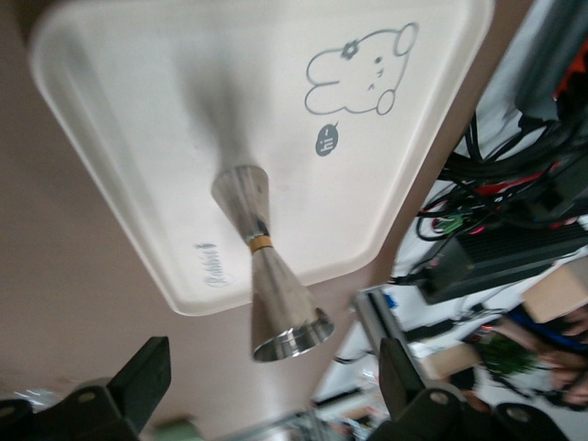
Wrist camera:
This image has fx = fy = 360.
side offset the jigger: 0.6 centimeters left.
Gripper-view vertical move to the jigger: Up.
